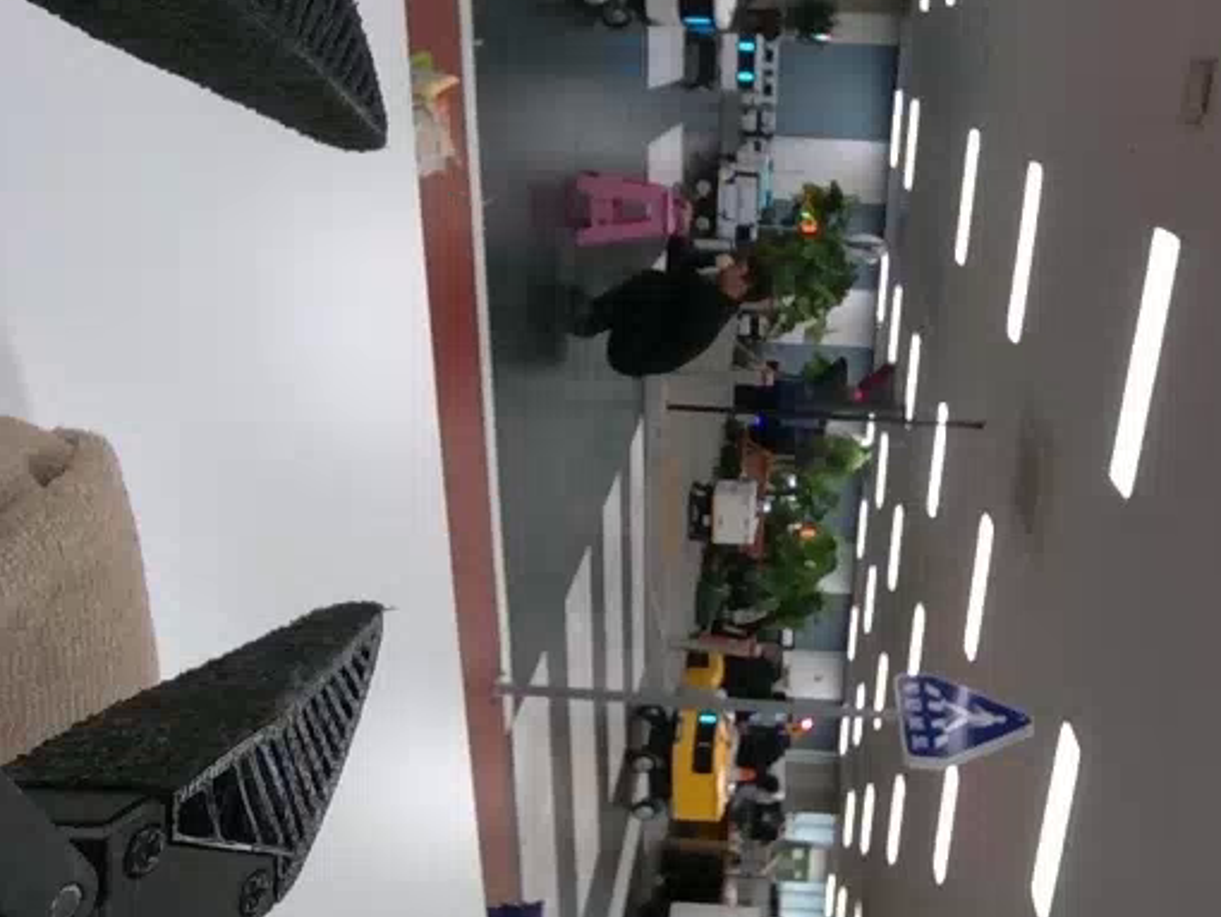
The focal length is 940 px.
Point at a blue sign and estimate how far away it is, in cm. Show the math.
Pixel: (954, 724)
Endpoints: (898, 721), (1030, 721)
Apparent span = 1030 − 898 = 132 px
True span ≈ 48.9 cm
Distance from the camera = focal length × true span / apparent span = 940 × 48.9 / 132 = 348.2 cm
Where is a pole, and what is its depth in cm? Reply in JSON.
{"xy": [676, 700], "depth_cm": 360.5}
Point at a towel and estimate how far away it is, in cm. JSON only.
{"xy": [70, 621], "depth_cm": 23.9}
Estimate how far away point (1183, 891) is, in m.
3.720
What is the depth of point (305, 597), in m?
0.480
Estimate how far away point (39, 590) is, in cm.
22.7
